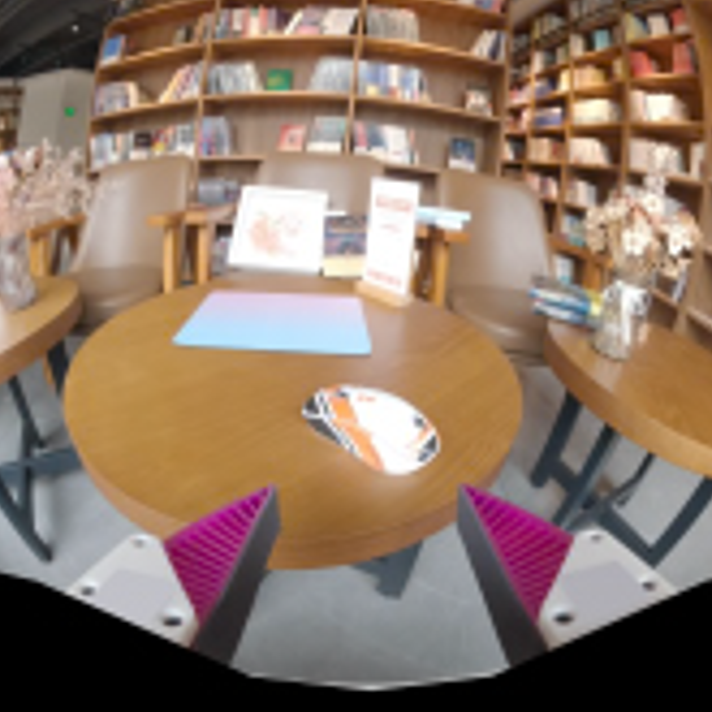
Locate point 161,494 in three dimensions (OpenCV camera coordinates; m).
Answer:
(-0.149, 0.105, 0.246)

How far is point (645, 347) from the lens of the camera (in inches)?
23.76

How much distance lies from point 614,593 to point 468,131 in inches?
99.39

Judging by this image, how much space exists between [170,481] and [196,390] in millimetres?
128

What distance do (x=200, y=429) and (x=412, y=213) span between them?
1.507 ft

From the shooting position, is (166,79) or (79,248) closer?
(79,248)

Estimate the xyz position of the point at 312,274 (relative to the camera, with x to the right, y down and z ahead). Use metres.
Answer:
(-0.132, -0.248, 1.124)

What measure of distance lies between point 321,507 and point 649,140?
2942 mm

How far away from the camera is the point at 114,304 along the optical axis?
32.32 inches

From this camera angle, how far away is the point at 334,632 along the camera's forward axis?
1.892 ft

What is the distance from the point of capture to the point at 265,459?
0.30 metres

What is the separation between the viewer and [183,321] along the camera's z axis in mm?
515

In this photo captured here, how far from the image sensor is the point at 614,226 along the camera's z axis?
45.4 cm

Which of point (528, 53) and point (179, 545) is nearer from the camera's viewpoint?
point (179, 545)

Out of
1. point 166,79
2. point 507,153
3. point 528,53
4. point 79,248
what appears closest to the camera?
point 79,248

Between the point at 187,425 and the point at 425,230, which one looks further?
the point at 425,230

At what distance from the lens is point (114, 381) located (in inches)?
14.18

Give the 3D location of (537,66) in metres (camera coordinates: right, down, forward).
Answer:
(1.812, -2.945, 2.625)

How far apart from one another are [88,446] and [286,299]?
1.345 feet

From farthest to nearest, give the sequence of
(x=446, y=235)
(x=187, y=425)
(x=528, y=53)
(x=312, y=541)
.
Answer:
(x=528, y=53)
(x=446, y=235)
(x=187, y=425)
(x=312, y=541)

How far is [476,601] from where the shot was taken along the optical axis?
0.64 metres

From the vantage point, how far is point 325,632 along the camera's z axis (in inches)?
22.68

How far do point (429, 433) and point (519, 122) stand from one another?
4.40 metres
